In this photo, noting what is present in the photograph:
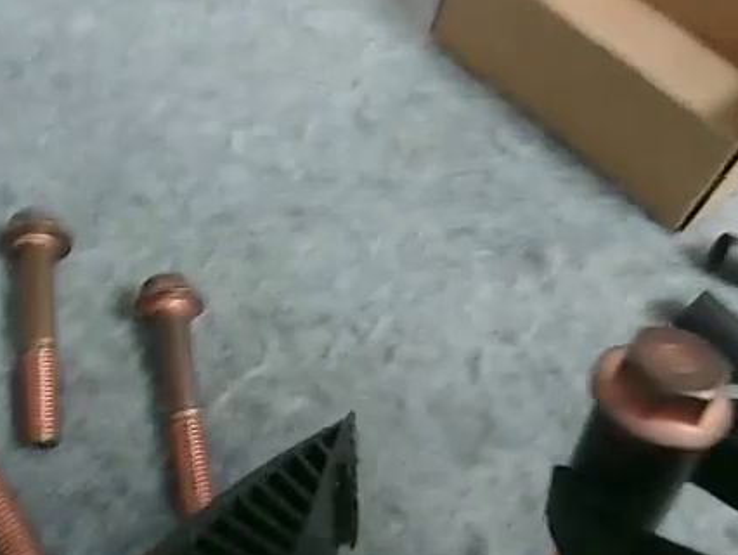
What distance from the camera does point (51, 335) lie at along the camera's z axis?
0.713ft

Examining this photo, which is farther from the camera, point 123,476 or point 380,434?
point 380,434

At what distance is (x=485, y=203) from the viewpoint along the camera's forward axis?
299 millimetres

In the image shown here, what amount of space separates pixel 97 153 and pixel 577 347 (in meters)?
0.176

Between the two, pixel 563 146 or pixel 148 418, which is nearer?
pixel 148 418

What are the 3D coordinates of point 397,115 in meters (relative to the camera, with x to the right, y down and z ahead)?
(0.012, -0.065, 0.317)

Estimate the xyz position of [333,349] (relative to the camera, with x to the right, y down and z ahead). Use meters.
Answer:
(-0.011, 0.023, 0.245)

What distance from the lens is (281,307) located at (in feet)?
0.820

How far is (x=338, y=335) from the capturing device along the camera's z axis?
0.248 meters

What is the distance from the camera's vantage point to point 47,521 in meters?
0.197

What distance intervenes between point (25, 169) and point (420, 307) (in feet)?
0.442

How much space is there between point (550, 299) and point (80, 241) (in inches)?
6.22

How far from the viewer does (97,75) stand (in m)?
0.292

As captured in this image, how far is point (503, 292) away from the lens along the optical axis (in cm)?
27.5

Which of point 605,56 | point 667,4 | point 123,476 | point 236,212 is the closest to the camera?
point 123,476

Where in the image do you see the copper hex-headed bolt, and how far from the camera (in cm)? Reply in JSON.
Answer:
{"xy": [662, 378], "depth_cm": 11.2}

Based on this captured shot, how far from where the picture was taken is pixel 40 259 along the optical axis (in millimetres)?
228

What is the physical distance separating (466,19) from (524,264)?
0.379 feet

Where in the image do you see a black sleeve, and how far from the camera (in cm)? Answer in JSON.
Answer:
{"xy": [627, 465], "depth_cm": 11.7}
